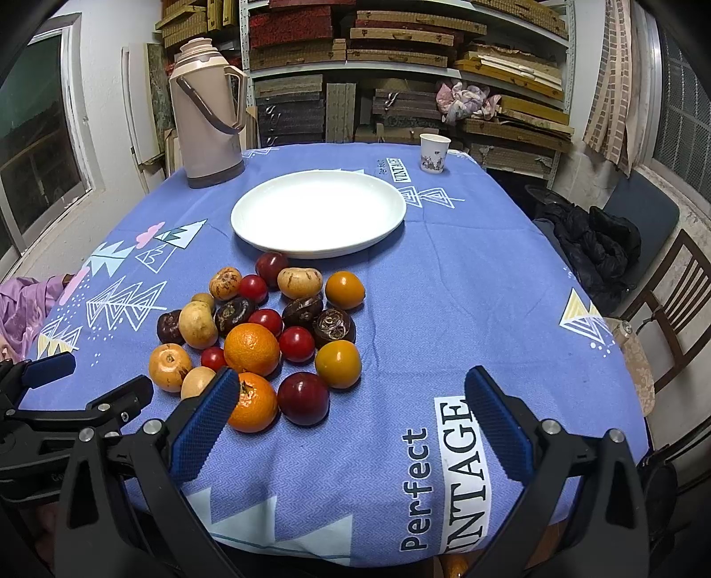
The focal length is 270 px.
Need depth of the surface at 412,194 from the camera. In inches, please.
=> ~19.0 inches
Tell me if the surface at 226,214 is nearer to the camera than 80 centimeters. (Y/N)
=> Y
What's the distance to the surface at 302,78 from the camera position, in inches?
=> ~44.7 inches
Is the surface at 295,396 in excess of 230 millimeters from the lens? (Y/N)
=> N
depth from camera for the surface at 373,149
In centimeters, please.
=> ~69.9 centimeters
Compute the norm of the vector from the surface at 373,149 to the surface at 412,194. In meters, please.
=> ~0.313 meters
